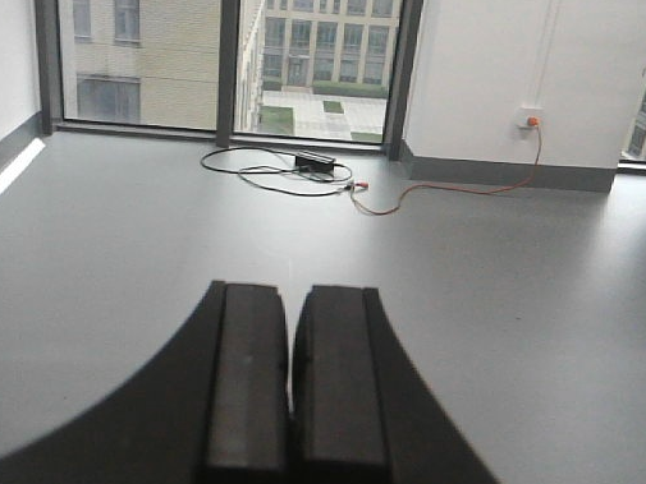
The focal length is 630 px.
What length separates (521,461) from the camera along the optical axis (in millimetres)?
1349

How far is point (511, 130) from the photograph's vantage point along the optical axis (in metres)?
2.680

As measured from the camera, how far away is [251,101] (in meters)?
2.834

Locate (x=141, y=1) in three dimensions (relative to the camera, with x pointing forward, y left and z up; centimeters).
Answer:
(259.0, 77.9, 103.6)

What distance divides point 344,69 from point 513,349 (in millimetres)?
1583

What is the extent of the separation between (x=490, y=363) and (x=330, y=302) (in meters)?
1.597

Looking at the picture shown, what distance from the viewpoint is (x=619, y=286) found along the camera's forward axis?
2.058 m

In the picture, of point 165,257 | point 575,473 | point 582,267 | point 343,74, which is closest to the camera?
point 575,473

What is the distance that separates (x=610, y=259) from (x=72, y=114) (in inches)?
89.90

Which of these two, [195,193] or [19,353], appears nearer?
[19,353]

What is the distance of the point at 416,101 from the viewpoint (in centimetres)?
267.5

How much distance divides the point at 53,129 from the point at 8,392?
66.92 inches

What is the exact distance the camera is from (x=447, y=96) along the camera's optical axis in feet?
8.523

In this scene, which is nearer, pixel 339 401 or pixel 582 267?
pixel 339 401

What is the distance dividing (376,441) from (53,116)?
293.9 cm

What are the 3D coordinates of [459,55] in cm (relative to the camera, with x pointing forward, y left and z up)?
(253.1, -55.3, 75.5)

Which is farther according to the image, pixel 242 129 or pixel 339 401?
pixel 242 129

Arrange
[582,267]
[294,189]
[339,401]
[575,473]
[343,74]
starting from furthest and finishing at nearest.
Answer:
1. [343,74]
2. [294,189]
3. [582,267]
4. [575,473]
5. [339,401]

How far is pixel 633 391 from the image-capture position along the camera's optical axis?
159.8 cm

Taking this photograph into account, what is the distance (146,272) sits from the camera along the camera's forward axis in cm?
180.7

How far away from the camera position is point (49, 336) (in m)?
1.505

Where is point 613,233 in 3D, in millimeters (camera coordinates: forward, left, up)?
(2429, -1071, 39)

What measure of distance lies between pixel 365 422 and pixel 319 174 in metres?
2.564
